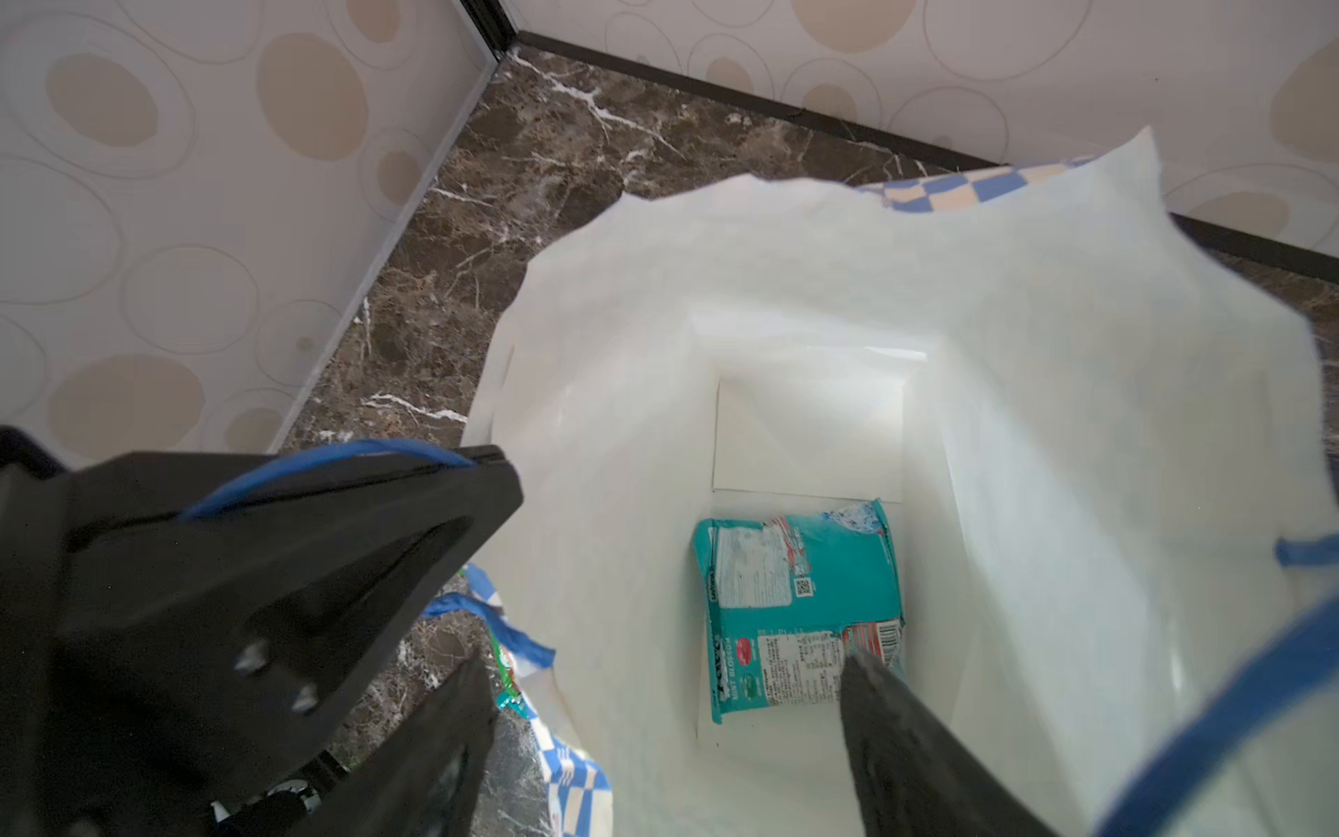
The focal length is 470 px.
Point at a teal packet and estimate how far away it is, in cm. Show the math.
Pixel: (797, 573)
Opposite edges: (708, 622), (900, 600)
Size in the image = sqrt((900 - 708)**2 + (622 - 600)**2) = 193 px
Actual size ~ 13.7 cm
Depth = focal length * actual size / size in the image = 470 * 13.7 / 193 = 33.4 cm
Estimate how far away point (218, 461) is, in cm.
10.1
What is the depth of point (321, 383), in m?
0.53
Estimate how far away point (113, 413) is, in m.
0.44
